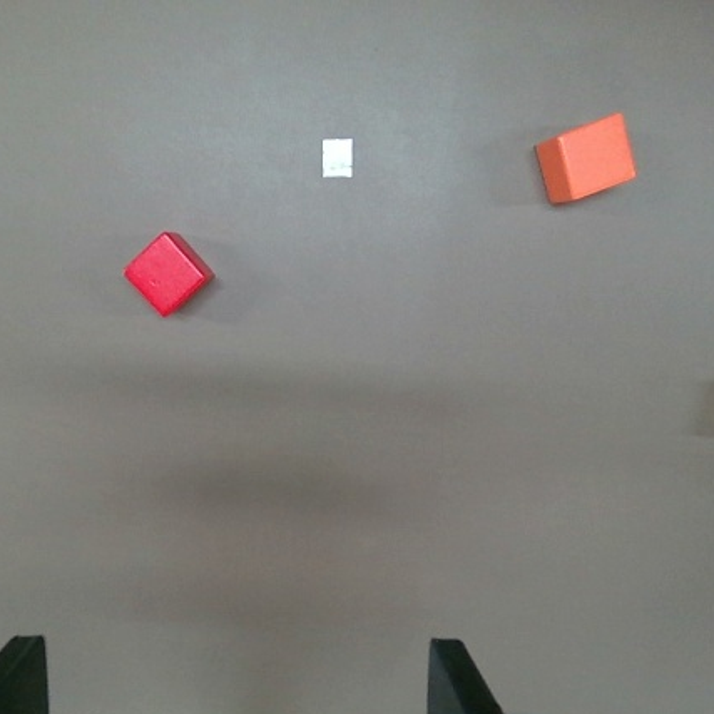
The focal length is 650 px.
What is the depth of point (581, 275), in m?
0.544
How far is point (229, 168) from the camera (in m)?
0.531
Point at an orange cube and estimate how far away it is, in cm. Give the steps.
Pixel: (586, 159)
Edges: (574, 127), (598, 193)
Apparent span = √((598 - 574)² + (193 - 127)²) = 70 px
Physical span ≈ 5.2 cm
Depth = focal length · physical span / apparent span = 650 · 5.2 / 70 = 48.3 cm
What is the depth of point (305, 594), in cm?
63.1
